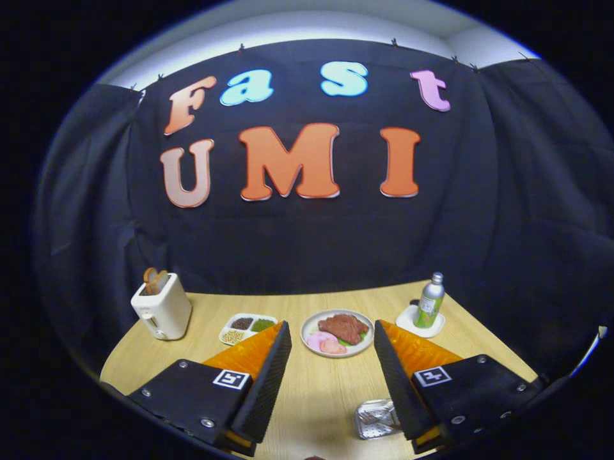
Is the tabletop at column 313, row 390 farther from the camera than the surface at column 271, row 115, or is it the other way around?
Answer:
The surface at column 271, row 115
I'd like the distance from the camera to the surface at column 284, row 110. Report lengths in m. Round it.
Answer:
About 0.66 meters
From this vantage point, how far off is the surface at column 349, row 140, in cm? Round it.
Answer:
About 67 centimeters
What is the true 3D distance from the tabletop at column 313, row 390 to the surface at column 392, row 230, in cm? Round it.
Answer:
About 67 centimeters
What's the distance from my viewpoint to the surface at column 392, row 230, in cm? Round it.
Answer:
About 76 centimeters
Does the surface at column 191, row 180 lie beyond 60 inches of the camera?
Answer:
No
